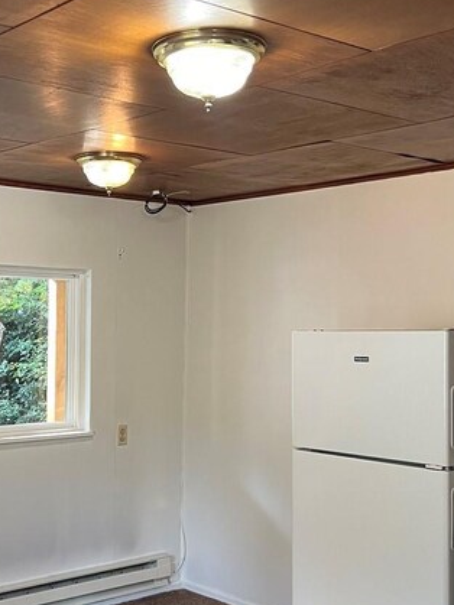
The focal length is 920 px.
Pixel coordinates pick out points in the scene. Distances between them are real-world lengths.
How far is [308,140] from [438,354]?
97 cm

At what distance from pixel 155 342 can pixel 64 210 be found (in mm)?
981

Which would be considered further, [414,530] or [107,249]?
[107,249]

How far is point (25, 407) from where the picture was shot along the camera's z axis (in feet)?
16.0

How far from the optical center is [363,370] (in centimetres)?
357

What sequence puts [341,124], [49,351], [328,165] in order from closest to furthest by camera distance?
[341,124] < [328,165] < [49,351]

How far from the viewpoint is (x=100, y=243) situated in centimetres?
507

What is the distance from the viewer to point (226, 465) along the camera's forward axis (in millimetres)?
5276

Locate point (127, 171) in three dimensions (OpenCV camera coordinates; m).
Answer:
(-0.43, -0.57, 3.96)

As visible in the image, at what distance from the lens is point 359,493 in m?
3.57

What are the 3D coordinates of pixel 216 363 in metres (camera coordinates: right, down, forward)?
(-0.07, 0.35, 5.35)

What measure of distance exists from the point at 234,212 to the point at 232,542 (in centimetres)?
188

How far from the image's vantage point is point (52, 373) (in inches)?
198

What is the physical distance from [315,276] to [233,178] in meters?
0.69

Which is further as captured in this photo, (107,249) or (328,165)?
(107,249)

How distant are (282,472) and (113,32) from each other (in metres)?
3.21

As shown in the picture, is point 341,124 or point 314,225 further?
point 314,225

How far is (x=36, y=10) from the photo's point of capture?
81.8 inches

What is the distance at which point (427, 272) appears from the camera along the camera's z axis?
4.33 m

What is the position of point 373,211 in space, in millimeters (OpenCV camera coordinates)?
(706, -439, 4552)

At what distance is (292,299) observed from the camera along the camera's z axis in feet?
16.2

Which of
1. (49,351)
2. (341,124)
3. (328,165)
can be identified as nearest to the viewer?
(341,124)

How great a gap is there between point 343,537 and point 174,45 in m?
2.13
